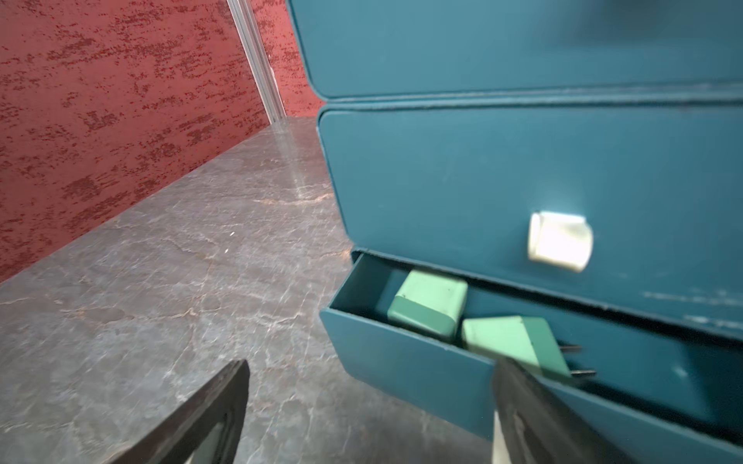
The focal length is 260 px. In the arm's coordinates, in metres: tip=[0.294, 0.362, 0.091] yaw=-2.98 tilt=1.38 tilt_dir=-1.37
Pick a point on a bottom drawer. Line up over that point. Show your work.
Bottom drawer: at (671, 374)
Going straight down, the gripper lands at: (394, 447)
Gap right in the picture ≈ 0.155 m
Gap up in the picture ≈ 0.024 m
Picture right, in the arm's axes = (cos(yaw), sin(yaw)) = (cos(-2.98), sin(-2.98)) = (-0.987, -0.161)
Picture up, in the arm's axes = (-sin(yaw), cos(yaw)) = (0.161, -0.987)
Move = gap right * picture right + gap up * picture up = 0.155 * (-0.987, -0.161) + 0.024 * (0.161, -0.987) = (-0.149, -0.049) m
Target = tip + move = (0.294, 0.362) + (-0.149, -0.049) = (0.145, 0.313) m
Length of the move = sqrt((-0.149)^2 + (-0.049)^2) = 0.157 m
Lined up already (within 0.02 m)? 0.157 >= 0.02, so no
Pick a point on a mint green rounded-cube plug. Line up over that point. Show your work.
Mint green rounded-cube plug: at (427, 306)
Going straight down, the gripper lands at: (394, 447)
Gap right in the picture ≈ 0.028 m
Gap up in the picture ≈ 0.054 m
Picture right, in the arm's axes = (cos(yaw), sin(yaw)) = (cos(-2.98), sin(-2.98)) = (-0.987, -0.161)
Picture up, in the arm's axes = (-sin(yaw), cos(yaw)) = (0.161, -0.987)
Move = gap right * picture right + gap up * picture up = 0.028 * (-0.987, -0.161) + 0.054 * (0.161, -0.987) = (-0.019, -0.058) m
Target = tip + move = (0.294, 0.362) + (-0.019, -0.058) = (0.275, 0.304) m
Length of the move = sqrt((-0.019)^2 + (-0.058)^2) = 0.061 m
Lined up already (within 0.02 m)? 0.061 >= 0.02, so no
